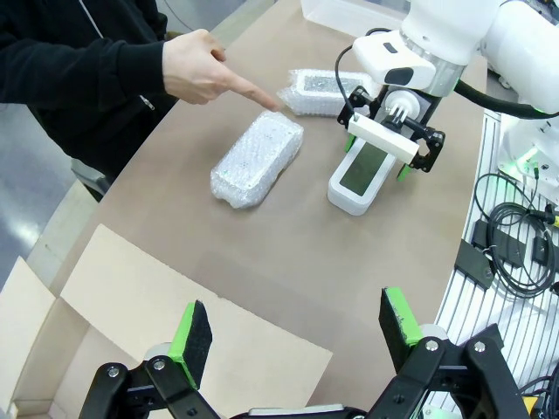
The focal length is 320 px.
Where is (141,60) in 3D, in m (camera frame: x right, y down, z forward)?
(-0.180, -0.201, 0.358)

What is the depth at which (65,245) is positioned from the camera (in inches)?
57.33

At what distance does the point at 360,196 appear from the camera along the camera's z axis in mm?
454

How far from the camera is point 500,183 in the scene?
660 millimetres

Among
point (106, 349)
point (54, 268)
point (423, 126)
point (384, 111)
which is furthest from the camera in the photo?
point (54, 268)

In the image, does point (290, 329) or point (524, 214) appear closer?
point (290, 329)

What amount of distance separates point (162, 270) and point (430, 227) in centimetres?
40.8

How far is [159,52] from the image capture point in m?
0.359

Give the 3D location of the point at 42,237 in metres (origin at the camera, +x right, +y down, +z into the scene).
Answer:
(-1.378, 0.148, 1.481)

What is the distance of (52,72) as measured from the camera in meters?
0.340

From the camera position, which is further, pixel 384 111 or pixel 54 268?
pixel 54 268

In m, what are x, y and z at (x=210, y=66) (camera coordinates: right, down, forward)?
(-0.088, -0.188, 0.372)

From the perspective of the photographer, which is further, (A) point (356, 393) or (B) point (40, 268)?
(B) point (40, 268)

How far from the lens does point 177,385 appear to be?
85mm

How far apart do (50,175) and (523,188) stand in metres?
2.305

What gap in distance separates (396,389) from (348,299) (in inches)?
14.94

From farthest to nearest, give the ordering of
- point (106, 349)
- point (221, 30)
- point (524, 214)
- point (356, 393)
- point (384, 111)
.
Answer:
point (221, 30) → point (524, 214) → point (106, 349) → point (356, 393) → point (384, 111)

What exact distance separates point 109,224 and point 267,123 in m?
0.327

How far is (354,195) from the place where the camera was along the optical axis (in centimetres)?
45.6

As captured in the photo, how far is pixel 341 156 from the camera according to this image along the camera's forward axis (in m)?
0.535

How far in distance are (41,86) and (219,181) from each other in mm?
322

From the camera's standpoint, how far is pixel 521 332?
51.9cm

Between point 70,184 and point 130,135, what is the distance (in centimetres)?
128.9
